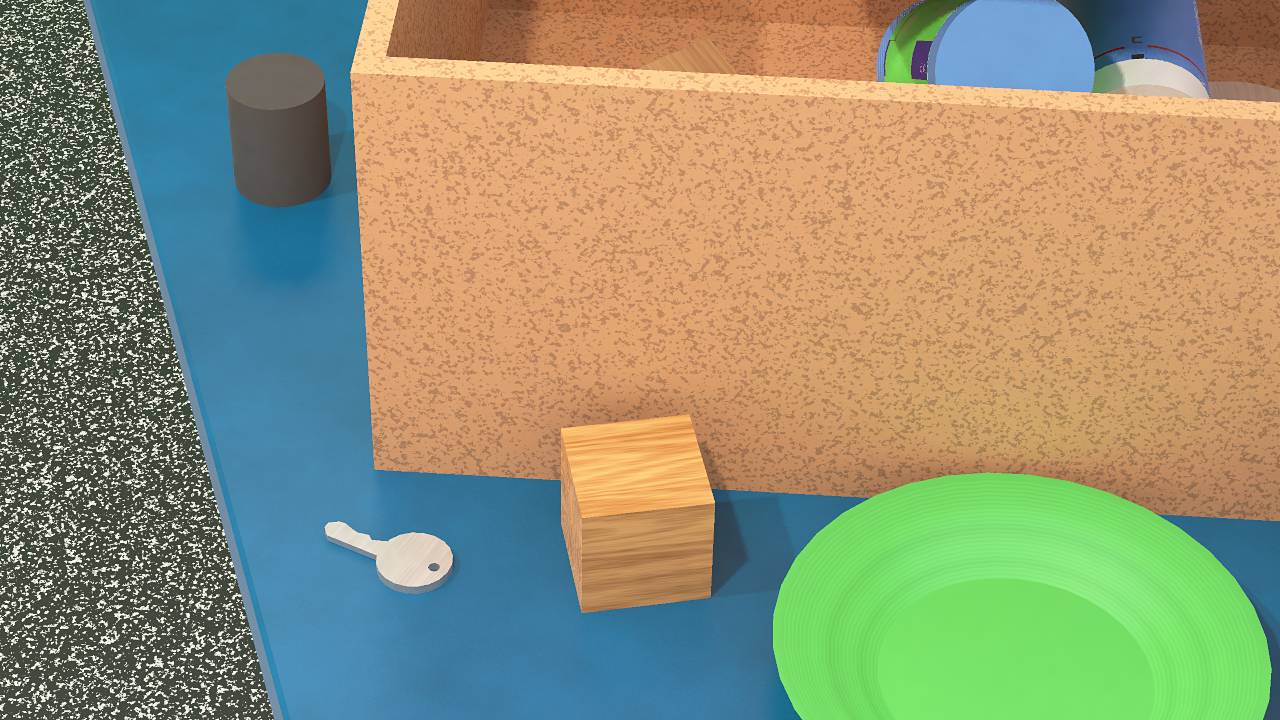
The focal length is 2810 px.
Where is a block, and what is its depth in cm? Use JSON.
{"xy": [636, 513], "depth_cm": 91.7}
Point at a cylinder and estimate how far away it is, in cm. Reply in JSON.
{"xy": [279, 129], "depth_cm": 108.4}
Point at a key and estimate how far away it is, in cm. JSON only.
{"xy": [400, 557], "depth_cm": 95.7}
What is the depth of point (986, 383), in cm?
95.0
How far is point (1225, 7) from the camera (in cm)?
118.8
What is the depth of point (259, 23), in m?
1.206
